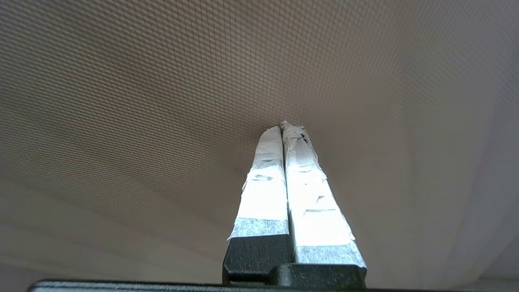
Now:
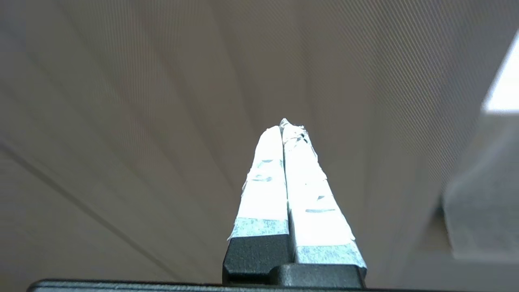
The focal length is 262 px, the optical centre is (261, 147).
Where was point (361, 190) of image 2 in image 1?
[452, 166]
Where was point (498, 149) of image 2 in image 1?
out of view
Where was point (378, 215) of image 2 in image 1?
[473, 191]
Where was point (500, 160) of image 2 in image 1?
out of view
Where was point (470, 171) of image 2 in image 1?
out of view
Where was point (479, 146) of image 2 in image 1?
out of view
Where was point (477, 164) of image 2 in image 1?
out of view
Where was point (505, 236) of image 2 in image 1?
out of view
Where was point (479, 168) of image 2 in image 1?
out of view
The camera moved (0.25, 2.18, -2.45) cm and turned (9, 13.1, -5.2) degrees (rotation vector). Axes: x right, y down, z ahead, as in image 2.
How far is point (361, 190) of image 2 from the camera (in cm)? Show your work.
Same point in image 1: (452, 166)
Lens distortion: small
Without the rotation = (452, 166) rotated by (-9, -13.1, 5.2) degrees = (372, 216)
Parallax in y = 216 − 190 = 26 px
Pixels from centre = 216 − 147 = 69 px
Depth = (focal length × move down − pixels from centre × move ahead) ÷ parallax = (262 × 2.18 − 69 × (-2.45)) ÷ 26 = (571.16 − (-169.05)) ÷ 26 = 740.21 ÷ 26 = 28.5 cm
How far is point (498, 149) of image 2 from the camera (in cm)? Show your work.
Same point in image 1: out of view, so can't triangulate
Depth ≈ 33.2 cm
